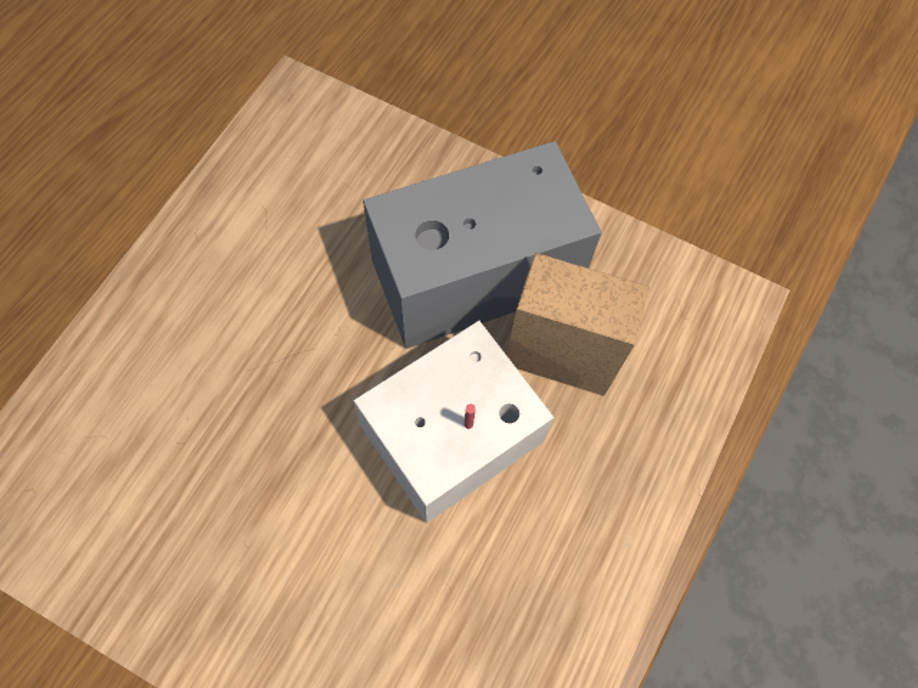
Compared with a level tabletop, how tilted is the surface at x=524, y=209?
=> roughly 0°
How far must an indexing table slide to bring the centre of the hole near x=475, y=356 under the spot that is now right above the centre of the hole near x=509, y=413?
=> roughly 4 cm
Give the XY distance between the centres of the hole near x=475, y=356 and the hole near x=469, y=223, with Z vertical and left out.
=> roughly 7 cm
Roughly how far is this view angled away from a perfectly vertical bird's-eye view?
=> roughly 22°
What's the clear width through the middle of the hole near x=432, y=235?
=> roughly 2 cm
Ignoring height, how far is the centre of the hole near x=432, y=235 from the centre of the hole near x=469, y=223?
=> roughly 2 cm
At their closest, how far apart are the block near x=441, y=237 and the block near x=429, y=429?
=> roughly 2 cm
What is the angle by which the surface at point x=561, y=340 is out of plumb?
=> roughly 0°
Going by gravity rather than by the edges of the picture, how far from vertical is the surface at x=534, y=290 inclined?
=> roughly 90°
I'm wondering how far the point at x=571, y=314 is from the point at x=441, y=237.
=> roughly 9 cm
